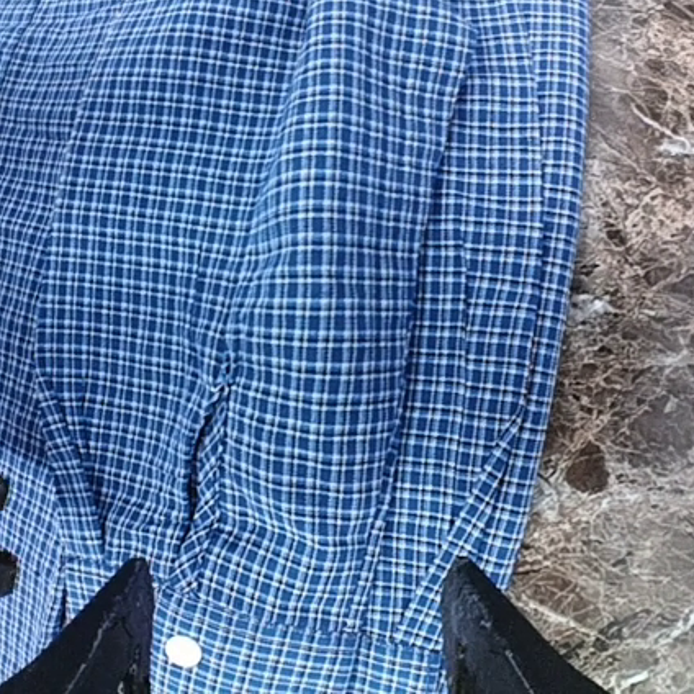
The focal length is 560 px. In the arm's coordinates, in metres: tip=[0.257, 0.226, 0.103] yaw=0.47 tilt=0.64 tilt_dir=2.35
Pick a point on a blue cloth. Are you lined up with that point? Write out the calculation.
Blue cloth: pixel (243, 243)
Going straight down, the gripper lands at: (350, 510)
Gap right in the image: about -0.035 m
Gap up in the image: about 0.085 m
Image right, in the arm's axes = (cos(yaw), sin(yaw)) = (cos(0.47), sin(0.47)) = (0.892, 0.453)
Image up, in the arm's axes = (-sin(yaw), cos(yaw)) = (-0.453, 0.892)
Move = gap right * image right + gap up * image up = -0.035 * (0.892, 0.453) + 0.085 * (-0.453, 0.892) = (-0.070, 0.060) m
Target = tip + move = (0.257, 0.226) + (-0.070, 0.060) = (0.187, 0.286) m
Distance to move = sqrt((-0.070)^2 + 0.060^2) = 0.092 m
Lined up (within 0.02 m)? 0.092 >= 0.02, so no
